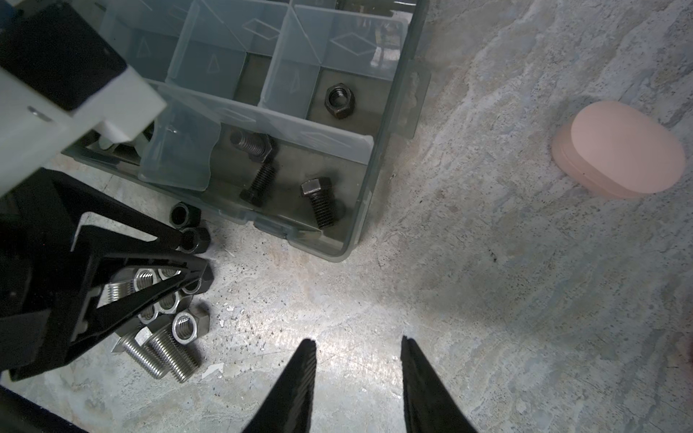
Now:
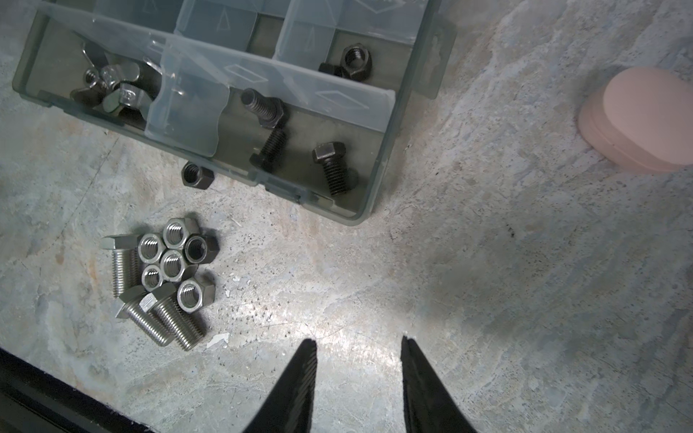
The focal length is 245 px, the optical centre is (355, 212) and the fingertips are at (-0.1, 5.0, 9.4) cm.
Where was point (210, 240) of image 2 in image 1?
[204, 270]
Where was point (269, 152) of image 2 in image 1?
[258, 187]
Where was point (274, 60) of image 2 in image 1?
[259, 107]
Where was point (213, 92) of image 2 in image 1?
[204, 132]
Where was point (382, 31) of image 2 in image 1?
[363, 70]
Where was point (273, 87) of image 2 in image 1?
[261, 126]
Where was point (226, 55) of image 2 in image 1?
[215, 101]
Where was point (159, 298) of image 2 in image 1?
[154, 331]
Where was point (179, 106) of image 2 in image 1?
[172, 144]
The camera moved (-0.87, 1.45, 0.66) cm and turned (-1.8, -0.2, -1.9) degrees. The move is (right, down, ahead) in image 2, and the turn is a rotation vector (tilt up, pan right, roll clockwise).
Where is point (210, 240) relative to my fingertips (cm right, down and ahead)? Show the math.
Same point in image 1: (204, 270)
Lens distortion: small, but non-square pixels can throw off triangulation
Depth ≈ 19.6 cm
Right of the camera ≈ -11.7 cm
Down from the camera ≈ 2.1 cm
From the fingertips = (right, down, depth) − fingertips = (-11.7, 2.1, 19.6) − (-0.1, 5.0, 9.4) = (-11.6, -2.9, 10.2) cm
Between the fingers? no
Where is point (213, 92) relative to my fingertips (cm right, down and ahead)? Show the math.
Same point in image 1: (204, 132)
Lens distortion: small, but non-square pixels can throw off triangulation
Depth ≈ 18.8 cm
Right of the camera ≈ -11.0 cm
Down from the camera ≈ -8.7 cm
From the fingertips = (right, down, depth) − fingertips = (-11.0, -8.7, 18.8) − (-0.1, 5.0, 9.4) = (-10.9, -13.7, 9.4) cm
Between the fingers? no
